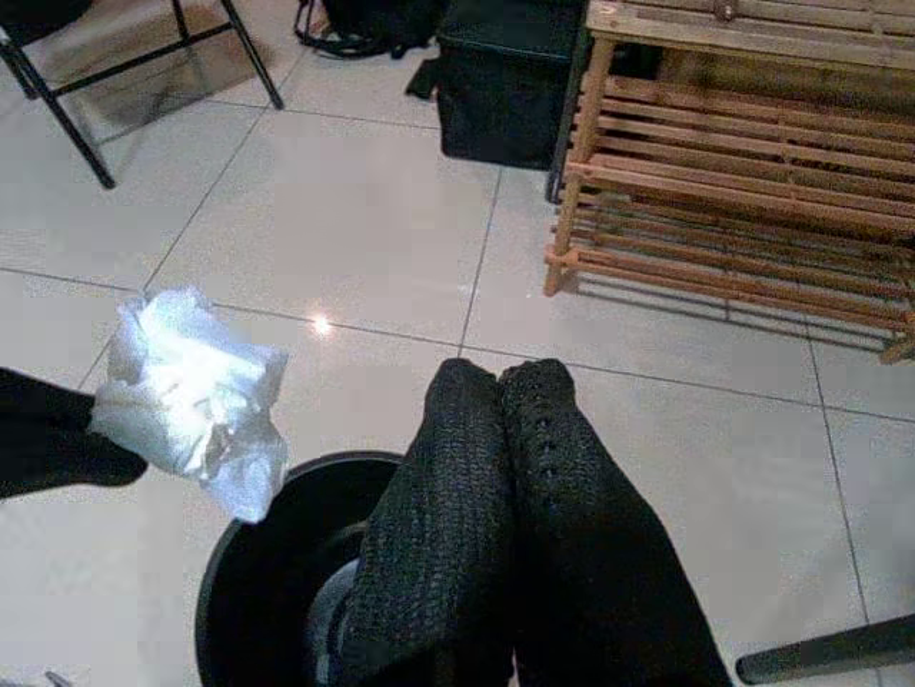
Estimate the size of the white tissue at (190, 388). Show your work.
True span ≈ 6.4 cm
Endpoints: (114, 342), (285, 445)
Apparent span = √((285 - 114)² + (445 - 342)²) = 200 px
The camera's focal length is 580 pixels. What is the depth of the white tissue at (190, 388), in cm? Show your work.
Depth = focal length · true span / apparent span = 580 · 6.4 / 200 = 18.6 cm
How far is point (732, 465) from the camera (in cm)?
79.8
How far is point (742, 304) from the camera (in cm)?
94.6
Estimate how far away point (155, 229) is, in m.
1.03
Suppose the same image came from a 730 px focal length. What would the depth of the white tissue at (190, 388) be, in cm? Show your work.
Depth = focal length · true span / apparent span = 730 · 6.4 / 200 = 23.4 cm
